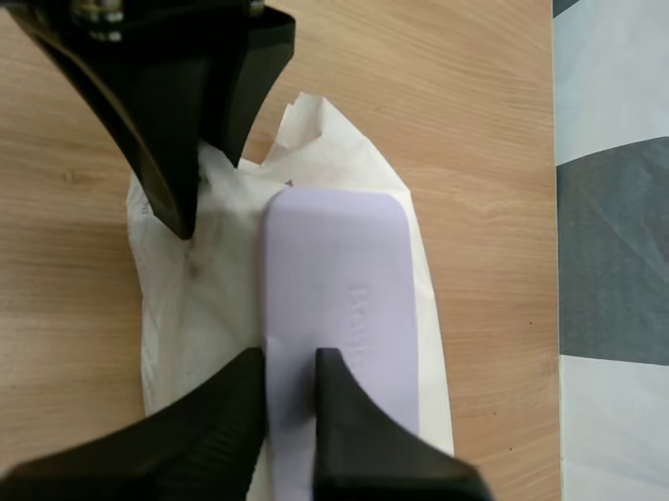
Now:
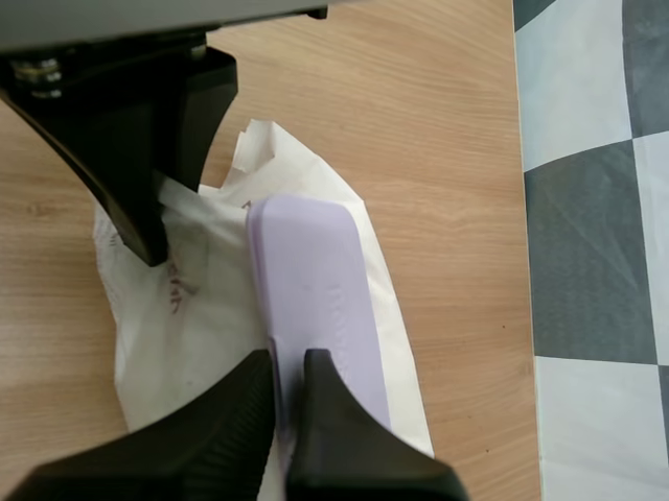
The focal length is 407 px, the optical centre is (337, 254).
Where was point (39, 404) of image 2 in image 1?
[68, 379]
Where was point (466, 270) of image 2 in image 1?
[496, 264]
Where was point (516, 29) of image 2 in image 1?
[554, 16]
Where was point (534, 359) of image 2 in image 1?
[560, 358]
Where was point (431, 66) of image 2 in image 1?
[469, 51]
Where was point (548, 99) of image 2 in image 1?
[585, 91]
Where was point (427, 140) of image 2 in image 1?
[462, 127]
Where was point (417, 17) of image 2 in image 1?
out of view
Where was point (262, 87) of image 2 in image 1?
[301, 62]
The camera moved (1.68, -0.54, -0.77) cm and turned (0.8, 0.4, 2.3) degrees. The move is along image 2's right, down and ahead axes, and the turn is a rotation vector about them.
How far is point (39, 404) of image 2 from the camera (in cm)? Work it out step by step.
In image 1: (68, 379)
Lens distortion: small
Without the rotation = (68, 379) rotated by (-0.8, -0.4, -2.3) degrees = (68, 397)
Shift in x = 68 − 39 = 29 px
Pixels from centre = 68 − 337 = -269 px
Depth = (focal length × move right − pixels from centre × move ahead) / shift = (407 × 1.68 − (-269) × (-0.77)) / 29 = (683.76 − 207.13) / 29 = 476.63 / 29 = 16.4 cm
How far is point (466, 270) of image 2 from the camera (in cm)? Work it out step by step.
In image 1: (496, 264)
Lens distortion: small
Without the rotation = (496, 264) rotated by (-0.8, -0.4, -2.3) degrees = (493, 263)
Shift in x = 493 − 466 = 27 px
Pixels from centre = 493 − 337 = 156 px
Depth = (focal length × move right − pixels from centre × move ahead) / shift = (407 × 1.68 − 156 × (-0.77)) / 27 = (683.76 − (-120.12)) / 27 = 803.88 / 27 = 29.8 cm
